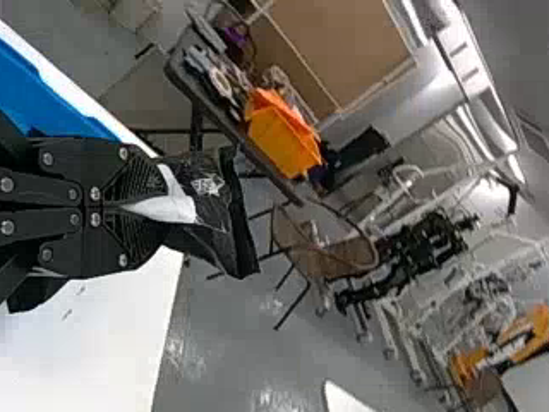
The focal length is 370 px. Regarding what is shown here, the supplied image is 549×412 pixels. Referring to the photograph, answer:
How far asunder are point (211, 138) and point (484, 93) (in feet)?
12.51

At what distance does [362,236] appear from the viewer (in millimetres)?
2248

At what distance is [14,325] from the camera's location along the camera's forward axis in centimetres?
39.3

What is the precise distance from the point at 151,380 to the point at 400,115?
5315 millimetres

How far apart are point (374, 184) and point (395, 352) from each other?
7.057 ft

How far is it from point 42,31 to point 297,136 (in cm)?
178.3

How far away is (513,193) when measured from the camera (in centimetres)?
276.1

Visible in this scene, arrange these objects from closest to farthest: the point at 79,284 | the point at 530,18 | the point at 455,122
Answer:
the point at 79,284, the point at 530,18, the point at 455,122

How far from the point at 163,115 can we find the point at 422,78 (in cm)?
422.3

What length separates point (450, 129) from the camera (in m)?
4.64

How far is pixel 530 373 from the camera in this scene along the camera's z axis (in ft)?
24.95

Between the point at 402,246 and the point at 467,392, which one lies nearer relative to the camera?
the point at 402,246

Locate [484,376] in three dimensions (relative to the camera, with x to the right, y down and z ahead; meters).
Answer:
(2.154, 1.751, 3.730)

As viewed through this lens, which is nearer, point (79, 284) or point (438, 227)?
point (79, 284)

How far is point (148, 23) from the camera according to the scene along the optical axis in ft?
10.61

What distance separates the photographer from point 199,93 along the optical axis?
1.29 m

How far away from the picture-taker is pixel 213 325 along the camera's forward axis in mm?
1862

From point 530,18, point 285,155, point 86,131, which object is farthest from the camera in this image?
point 530,18

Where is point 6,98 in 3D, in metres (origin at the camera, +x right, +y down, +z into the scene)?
(-0.375, -0.150, 0.527)

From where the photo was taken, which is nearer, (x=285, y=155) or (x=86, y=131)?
(x=86, y=131)

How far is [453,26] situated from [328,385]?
4.04 metres

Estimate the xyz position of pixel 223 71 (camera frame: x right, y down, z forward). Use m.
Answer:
(-0.221, -0.592, 1.636)

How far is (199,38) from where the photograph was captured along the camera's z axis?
1.68 meters
